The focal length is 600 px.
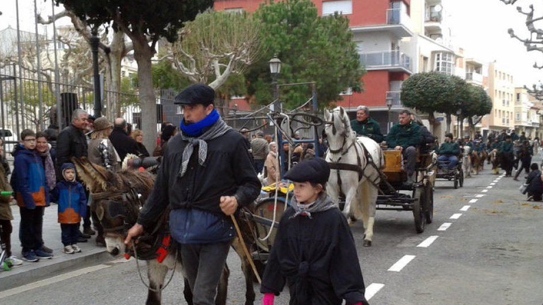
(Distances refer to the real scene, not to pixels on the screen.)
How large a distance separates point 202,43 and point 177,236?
25140mm

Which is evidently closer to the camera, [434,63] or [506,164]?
[506,164]

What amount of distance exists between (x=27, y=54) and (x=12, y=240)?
28.9 m

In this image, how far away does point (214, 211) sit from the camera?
13.2 feet

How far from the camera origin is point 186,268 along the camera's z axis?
13.9 ft

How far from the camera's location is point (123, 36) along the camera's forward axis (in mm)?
19591

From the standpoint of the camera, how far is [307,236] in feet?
12.1

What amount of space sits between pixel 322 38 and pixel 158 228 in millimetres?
33007

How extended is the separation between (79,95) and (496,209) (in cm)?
1046

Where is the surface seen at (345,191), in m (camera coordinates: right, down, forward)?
(1.12, 0.58, 9.10)

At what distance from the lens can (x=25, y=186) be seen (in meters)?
7.97

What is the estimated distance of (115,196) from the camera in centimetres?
459

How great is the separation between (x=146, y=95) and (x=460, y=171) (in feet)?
43.0

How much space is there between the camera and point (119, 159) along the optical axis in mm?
9502

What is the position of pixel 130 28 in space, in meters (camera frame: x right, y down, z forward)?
(-3.00, -2.66, 12.74)

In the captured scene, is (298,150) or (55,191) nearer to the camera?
(55,191)

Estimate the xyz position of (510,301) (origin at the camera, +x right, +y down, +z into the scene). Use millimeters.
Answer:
(2498, 1566, 6341)

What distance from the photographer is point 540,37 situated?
22885 millimetres

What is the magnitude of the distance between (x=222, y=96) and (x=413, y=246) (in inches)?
1114

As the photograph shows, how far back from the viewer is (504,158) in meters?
27.8

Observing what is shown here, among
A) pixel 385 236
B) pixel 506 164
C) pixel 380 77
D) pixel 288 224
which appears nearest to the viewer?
pixel 288 224

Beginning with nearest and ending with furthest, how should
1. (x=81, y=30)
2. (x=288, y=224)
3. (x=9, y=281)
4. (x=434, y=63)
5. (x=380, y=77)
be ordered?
(x=288, y=224) → (x=9, y=281) → (x=81, y=30) → (x=380, y=77) → (x=434, y=63)

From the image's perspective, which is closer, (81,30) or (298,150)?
(298,150)
